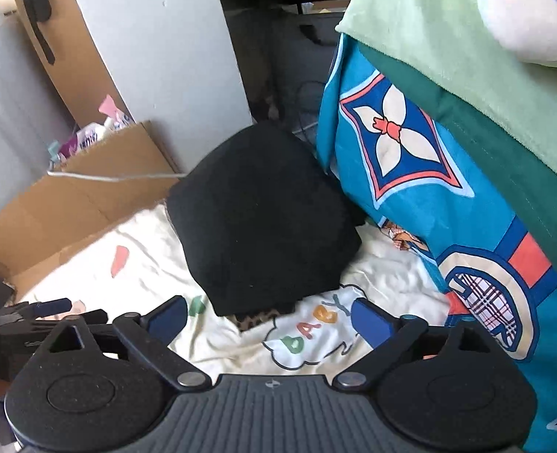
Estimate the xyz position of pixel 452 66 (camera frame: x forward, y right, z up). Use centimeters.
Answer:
(16.9, 15.0, 13.9)

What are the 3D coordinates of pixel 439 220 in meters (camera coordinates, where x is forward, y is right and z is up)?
(0.288, 0.194, 0.009)

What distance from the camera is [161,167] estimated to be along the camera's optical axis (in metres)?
0.54

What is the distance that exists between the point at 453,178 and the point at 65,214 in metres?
0.77

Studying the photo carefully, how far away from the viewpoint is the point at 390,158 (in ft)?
1.08

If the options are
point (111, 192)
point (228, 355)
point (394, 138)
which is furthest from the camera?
point (111, 192)

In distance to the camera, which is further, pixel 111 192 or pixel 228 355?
pixel 111 192

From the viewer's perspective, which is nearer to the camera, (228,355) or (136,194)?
(228,355)

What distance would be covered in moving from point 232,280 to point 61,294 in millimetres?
479

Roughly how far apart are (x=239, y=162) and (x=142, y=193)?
276 millimetres

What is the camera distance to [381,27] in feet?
0.72

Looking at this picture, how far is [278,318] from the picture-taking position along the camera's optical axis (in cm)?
39.4

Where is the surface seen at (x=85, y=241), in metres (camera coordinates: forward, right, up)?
(0.593, -0.510, -0.036)

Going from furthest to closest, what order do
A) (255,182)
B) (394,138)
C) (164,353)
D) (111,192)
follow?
(111,192) > (255,182) > (394,138) > (164,353)

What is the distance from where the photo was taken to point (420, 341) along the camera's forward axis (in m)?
0.07

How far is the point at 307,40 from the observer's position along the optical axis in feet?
1.95

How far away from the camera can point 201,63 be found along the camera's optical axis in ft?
1.41

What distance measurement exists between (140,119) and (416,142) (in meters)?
0.48

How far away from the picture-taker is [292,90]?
2.266 ft

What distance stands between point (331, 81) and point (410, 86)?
156mm

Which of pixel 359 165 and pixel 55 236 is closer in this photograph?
pixel 359 165

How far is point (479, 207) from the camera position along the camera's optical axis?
8.62 inches

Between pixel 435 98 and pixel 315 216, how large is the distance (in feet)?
0.82
